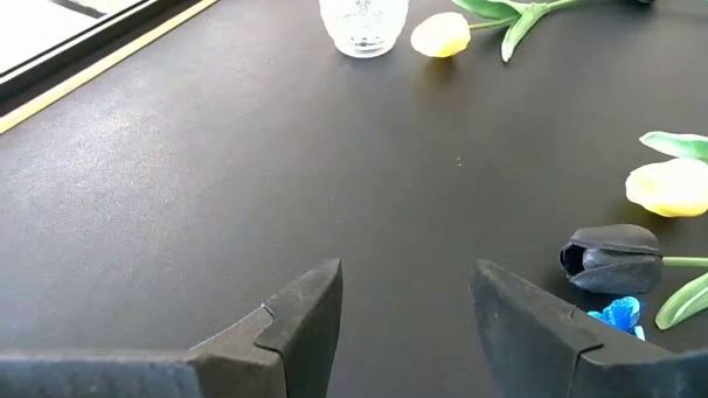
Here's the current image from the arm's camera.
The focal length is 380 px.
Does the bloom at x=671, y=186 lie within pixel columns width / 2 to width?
Yes
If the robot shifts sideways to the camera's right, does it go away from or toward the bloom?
Toward
